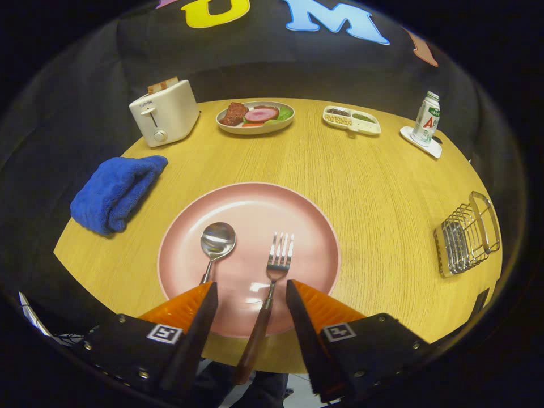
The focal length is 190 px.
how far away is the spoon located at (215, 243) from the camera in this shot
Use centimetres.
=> 21.0 centimeters.
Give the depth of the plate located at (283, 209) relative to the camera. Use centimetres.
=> 23.8 centimeters.
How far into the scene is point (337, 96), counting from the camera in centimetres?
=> 54.1 centimeters.
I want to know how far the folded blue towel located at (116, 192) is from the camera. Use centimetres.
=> 21.7 centimeters.
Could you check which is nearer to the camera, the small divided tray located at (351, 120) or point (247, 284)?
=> Point (247, 284).
